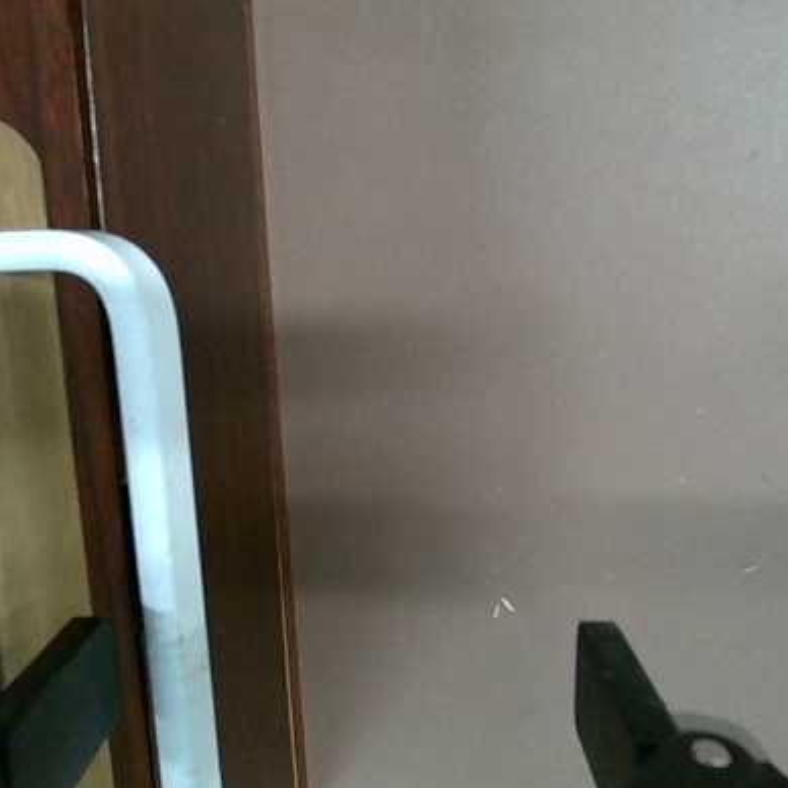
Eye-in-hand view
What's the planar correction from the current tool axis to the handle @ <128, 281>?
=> Roughly 1.4 in left and 3.1 in up.
